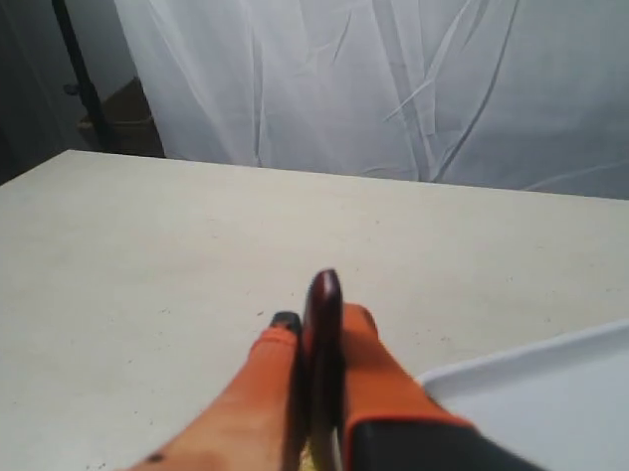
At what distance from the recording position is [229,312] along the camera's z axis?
397 mm

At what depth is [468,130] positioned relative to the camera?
0.606m

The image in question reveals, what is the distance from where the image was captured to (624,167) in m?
0.544

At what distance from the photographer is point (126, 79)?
3.338 ft

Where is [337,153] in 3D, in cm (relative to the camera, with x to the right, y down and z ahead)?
(3.4, -11.9, 70.8)

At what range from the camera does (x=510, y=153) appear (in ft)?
1.960

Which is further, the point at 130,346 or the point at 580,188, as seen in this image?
the point at 580,188

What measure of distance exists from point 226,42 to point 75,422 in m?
0.529

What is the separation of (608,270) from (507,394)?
0.148 metres

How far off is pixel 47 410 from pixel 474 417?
0.909 ft

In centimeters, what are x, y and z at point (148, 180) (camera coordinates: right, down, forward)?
(-21.4, -7.2, 63.3)

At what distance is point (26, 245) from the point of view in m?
0.534

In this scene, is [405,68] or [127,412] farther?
[405,68]

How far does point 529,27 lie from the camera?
0.511 m

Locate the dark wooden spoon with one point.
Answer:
[323, 288]

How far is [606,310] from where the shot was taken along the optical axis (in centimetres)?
34.1

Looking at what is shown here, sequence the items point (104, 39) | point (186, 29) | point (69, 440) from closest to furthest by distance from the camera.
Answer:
1. point (69, 440)
2. point (186, 29)
3. point (104, 39)

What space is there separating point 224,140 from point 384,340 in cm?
51.5
